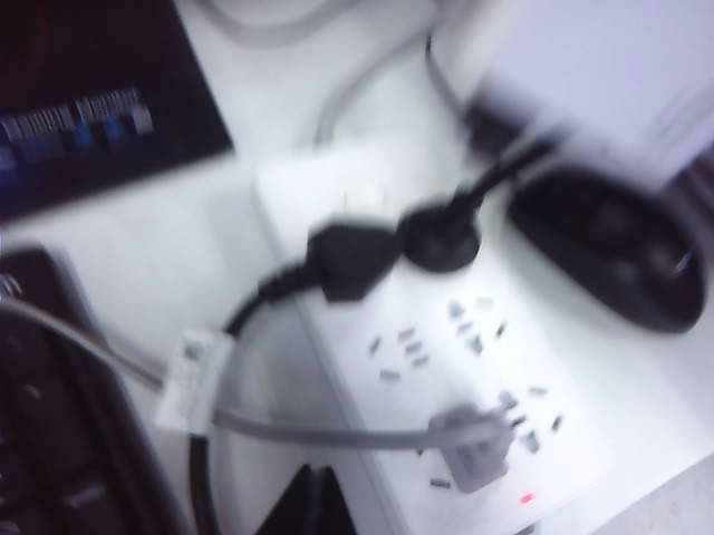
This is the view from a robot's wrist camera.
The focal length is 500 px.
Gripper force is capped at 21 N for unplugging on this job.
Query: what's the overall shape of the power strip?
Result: Long rectangle
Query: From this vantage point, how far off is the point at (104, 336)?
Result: It's about 213 mm away.
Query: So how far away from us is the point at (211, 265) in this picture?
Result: That's 237 mm.
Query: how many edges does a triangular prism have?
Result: A triangular prism has nine edges.
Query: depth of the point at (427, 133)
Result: Close to 304 mm.
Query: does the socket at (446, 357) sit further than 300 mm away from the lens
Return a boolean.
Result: False
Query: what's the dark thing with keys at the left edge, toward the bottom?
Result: A black keyboard
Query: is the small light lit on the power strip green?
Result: No, it's red
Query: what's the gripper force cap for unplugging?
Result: The gripper force is capped at 21 N.
